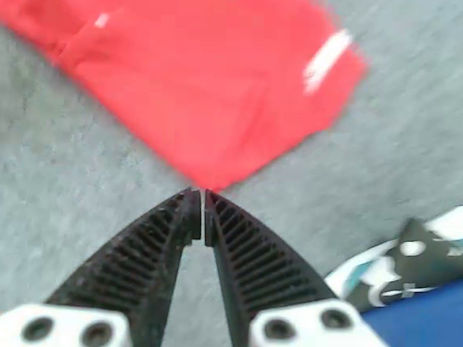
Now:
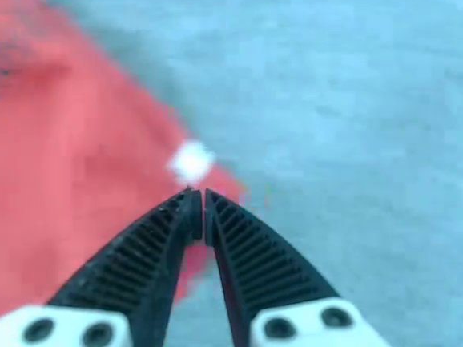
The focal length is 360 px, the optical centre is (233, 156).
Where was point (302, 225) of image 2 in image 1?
[389, 108]
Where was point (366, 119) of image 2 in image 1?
[434, 41]
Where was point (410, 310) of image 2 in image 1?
[454, 176]
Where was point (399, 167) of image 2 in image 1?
[453, 75]
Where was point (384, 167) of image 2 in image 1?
[444, 74]
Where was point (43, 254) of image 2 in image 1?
[240, 109]
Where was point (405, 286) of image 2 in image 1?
[452, 158]
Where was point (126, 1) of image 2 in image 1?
out of view
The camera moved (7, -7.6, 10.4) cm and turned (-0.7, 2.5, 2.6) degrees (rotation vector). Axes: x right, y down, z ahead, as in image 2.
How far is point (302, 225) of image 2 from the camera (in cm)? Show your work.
Match in image 1: (389, 108)
Lens distortion: small
With the camera's turn undone = (389, 108) rotated by (0.7, -2.5, -2.6) degrees = (369, 98)
Disparity in y = 98 - 225 = -127 px
Pixels from centre = 98 - 156 = -58 px
Depth = (focal length * move down - pixels from centre * move ahead) / disparity = (360 * (-7.6) - (-58) * 10.4) / (-127) = (-2736 - (-603.2)) / (-127) = -2132.8 / (-127) = 16.8 cm
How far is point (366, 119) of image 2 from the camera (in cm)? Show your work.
Match in image 1: (434, 41)
Lens distortion: small
With the camera's turn undone = (434, 41) rotated by (0.7, -2.5, -2.6) degrees = (409, 30)
Disparity in y = 30 - 119 = -89 px
Pixels from centre = 30 - 156 = -126 px
Depth = (focal length * move down - pixels from centre * move ahead) / disparity = (360 * (-7.6) - (-126) * 10.4) / (-89) = (-2736 - (-1310.4)) / (-89) = -1425.6 / (-89) = 16.0 cm
